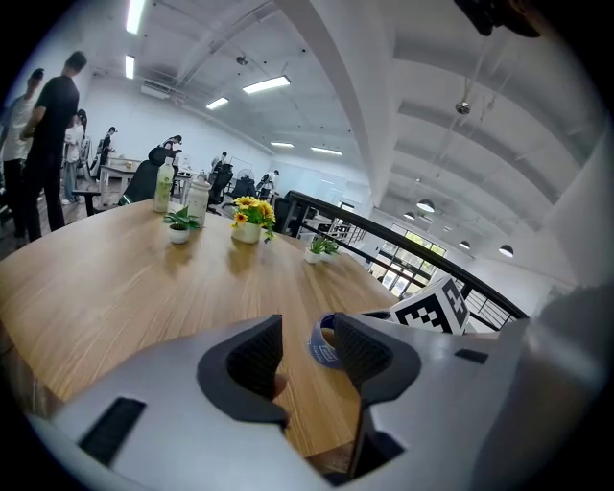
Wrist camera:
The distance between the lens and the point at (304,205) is 1.2 m.
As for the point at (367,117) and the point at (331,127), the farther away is the point at (331,127).
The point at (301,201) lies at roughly 1.2 m from the camera.
